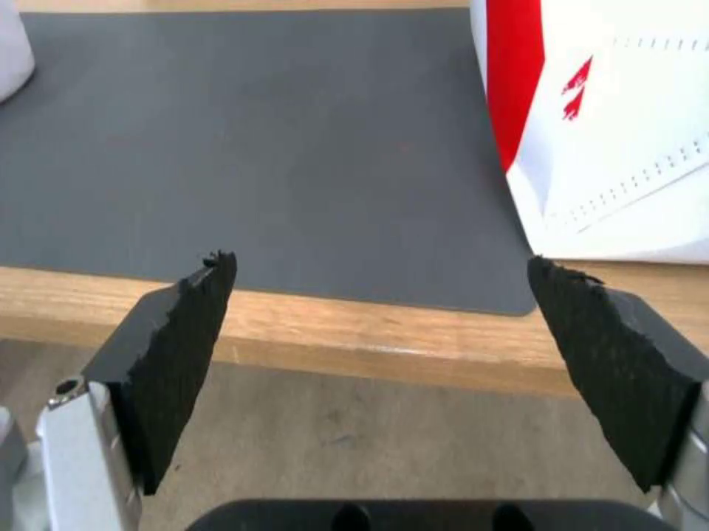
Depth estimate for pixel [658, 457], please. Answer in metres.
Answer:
About 0.076 metres.
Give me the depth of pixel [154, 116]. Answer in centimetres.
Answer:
About 33.3 centimetres.
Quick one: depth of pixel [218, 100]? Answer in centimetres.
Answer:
About 33.8 centimetres.
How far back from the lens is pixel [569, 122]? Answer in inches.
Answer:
About 6.7 inches.
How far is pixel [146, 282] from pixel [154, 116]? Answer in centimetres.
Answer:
About 16.8 centimetres.
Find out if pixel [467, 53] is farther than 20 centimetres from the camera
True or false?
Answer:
True.
